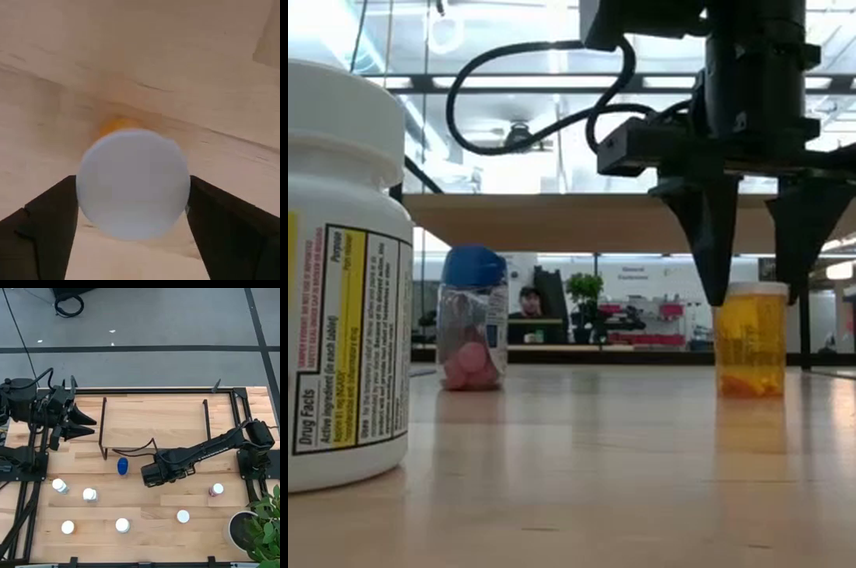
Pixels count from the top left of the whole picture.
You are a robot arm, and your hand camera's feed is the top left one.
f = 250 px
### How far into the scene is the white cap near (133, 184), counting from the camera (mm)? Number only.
96

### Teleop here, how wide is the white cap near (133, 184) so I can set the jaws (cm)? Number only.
4.4

